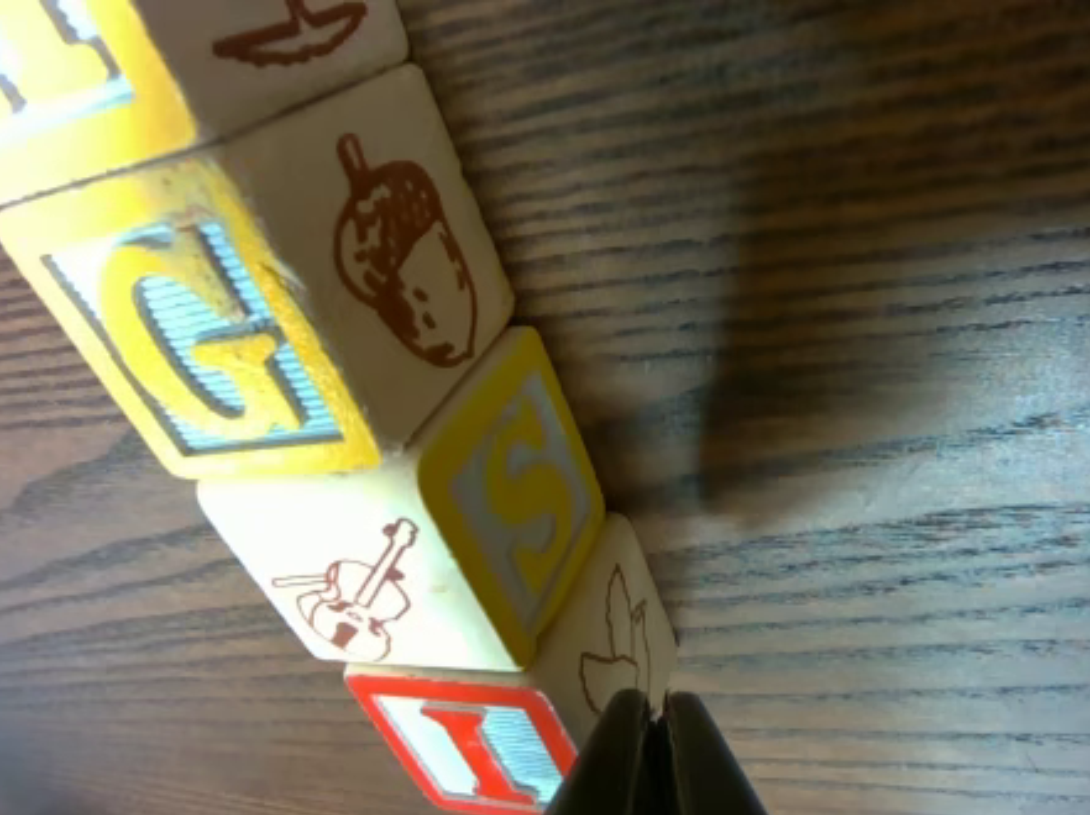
Input: What gripper opening do I need for the yellow-faced block at (268, 275) (mm)? Just the number.
Output: 41
